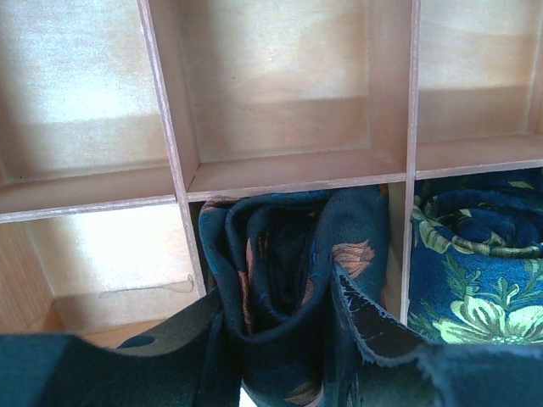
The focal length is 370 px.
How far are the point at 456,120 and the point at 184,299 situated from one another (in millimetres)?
168

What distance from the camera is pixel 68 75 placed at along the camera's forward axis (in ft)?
0.526

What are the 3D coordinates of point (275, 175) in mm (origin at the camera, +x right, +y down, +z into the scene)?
(2, -11, 147)

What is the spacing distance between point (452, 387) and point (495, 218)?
6.28 inches

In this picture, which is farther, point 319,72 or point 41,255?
point 41,255

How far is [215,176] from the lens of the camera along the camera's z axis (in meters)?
0.152

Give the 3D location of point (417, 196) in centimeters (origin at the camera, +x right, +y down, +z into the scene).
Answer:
(6.6, -0.3, 15.9)

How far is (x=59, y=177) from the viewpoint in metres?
0.177

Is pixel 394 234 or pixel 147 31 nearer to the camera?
pixel 147 31

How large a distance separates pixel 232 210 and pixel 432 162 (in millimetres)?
83

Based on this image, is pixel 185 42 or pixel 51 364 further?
pixel 185 42

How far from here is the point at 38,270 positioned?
189 millimetres

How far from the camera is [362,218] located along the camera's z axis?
143 millimetres

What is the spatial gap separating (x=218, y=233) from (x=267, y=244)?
0.018 metres

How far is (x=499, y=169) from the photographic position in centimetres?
13.6

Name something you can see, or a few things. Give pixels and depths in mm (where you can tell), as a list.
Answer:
- wooden tray (293, 174): 145 mm
- green-gold tie (506, 271)

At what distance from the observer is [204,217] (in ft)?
0.423

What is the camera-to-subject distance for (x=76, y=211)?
0.137 metres
